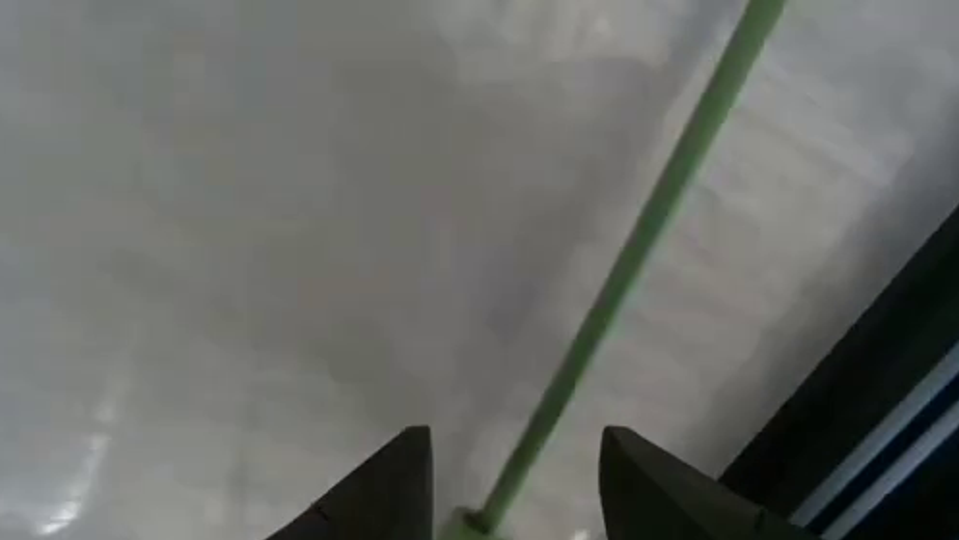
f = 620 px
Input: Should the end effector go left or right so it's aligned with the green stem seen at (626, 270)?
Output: Relative to my fingers, the green stem seen at (626, 270) is on my right.
